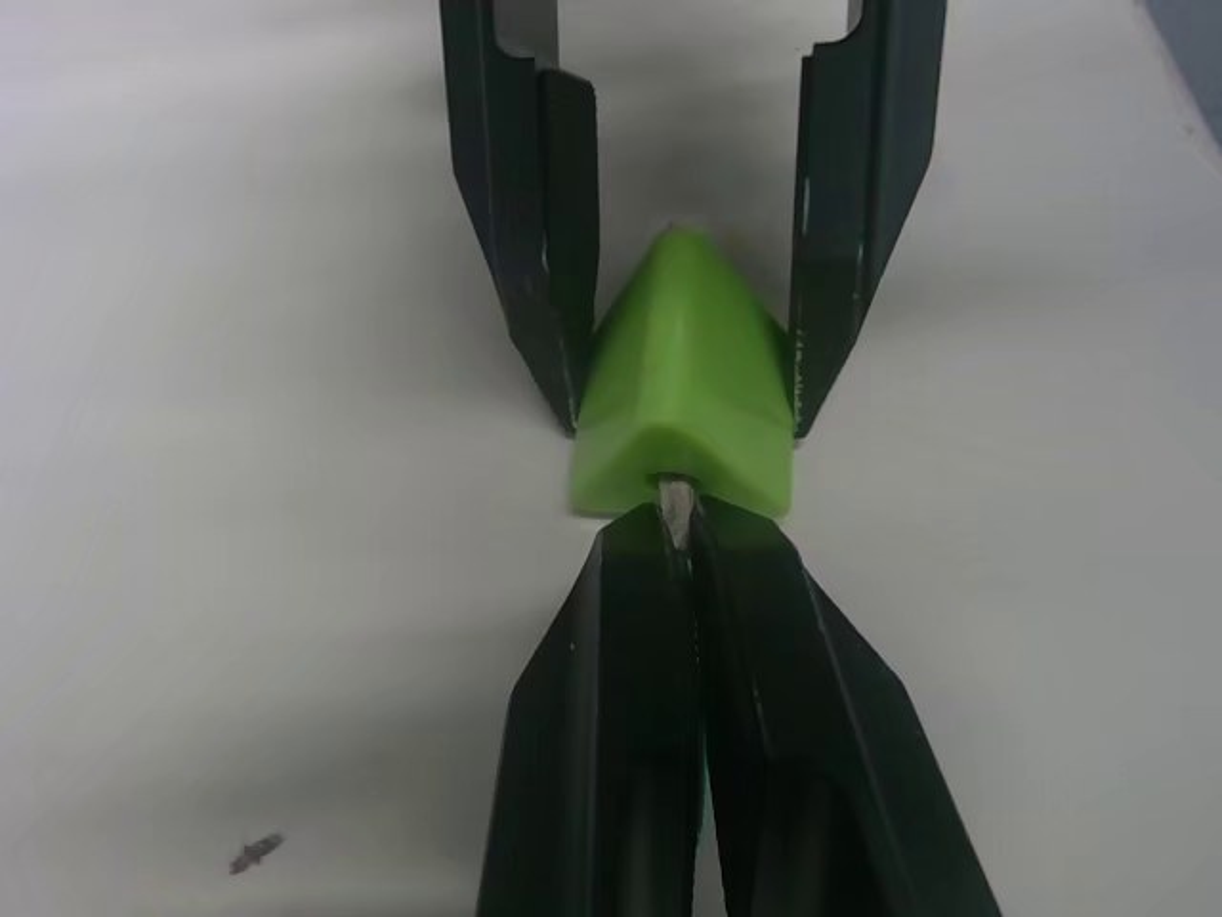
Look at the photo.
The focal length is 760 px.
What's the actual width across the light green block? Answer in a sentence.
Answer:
Measured across, the light green block comes to 2.8 centimeters.
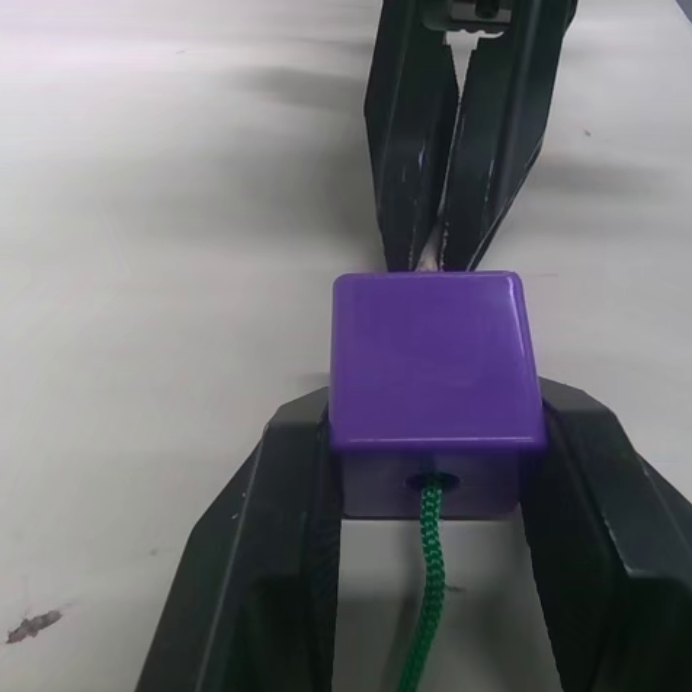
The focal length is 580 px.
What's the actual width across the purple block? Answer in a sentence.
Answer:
Measured across, the purple block comes to 2.8 centimeters.
